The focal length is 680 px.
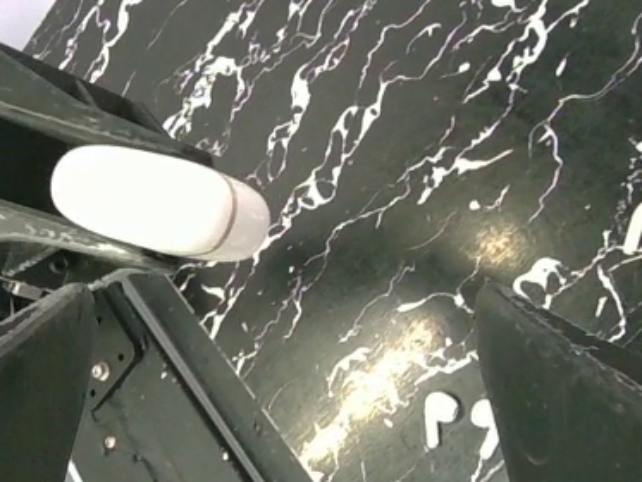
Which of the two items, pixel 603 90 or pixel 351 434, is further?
pixel 351 434

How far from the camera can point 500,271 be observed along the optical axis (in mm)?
399

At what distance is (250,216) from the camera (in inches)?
6.59

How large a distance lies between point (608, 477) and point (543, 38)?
367mm

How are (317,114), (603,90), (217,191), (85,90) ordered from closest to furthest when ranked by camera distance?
(217,191), (85,90), (603,90), (317,114)

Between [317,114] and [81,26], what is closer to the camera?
[317,114]

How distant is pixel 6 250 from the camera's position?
218 mm

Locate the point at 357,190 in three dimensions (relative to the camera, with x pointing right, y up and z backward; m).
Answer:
(0.024, 0.034, -0.454)

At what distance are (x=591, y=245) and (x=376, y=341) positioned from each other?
14.0 cm

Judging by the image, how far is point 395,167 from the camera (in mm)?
442

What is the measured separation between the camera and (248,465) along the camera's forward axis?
1.524 feet

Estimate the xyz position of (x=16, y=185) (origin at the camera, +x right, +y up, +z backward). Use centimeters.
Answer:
(-10.6, 1.9, -22.7)

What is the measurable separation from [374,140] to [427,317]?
0.404ft

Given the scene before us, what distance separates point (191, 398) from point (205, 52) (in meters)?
0.27

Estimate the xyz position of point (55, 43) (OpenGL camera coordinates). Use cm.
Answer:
(-26.4, 19.6, -64.7)

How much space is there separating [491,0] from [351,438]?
29.0 centimetres

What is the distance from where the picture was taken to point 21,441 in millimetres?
108

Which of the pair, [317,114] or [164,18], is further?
[164,18]

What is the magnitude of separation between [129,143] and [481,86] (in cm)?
29.0

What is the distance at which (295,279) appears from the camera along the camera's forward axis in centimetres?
46.7

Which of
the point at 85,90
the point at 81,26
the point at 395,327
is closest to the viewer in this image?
the point at 85,90

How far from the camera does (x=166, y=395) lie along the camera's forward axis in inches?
19.83

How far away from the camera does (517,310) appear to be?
0.12 m
